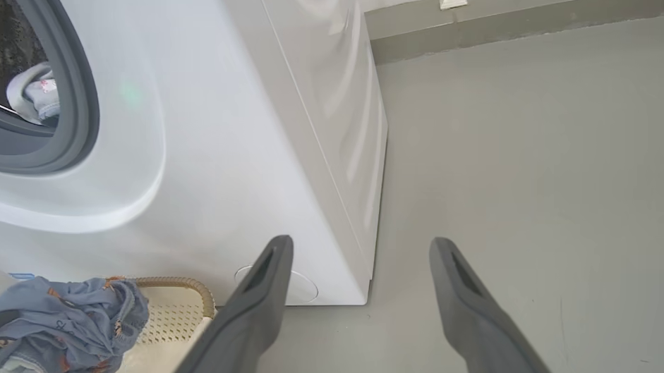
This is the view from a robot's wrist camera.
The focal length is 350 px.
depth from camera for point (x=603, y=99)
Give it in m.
0.577
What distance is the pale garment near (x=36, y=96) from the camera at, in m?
0.359
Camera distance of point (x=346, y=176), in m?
0.383
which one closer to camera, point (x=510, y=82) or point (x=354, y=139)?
point (x=354, y=139)
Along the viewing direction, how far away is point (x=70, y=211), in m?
0.406
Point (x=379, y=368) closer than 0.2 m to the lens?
no
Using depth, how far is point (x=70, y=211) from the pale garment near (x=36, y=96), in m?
0.130
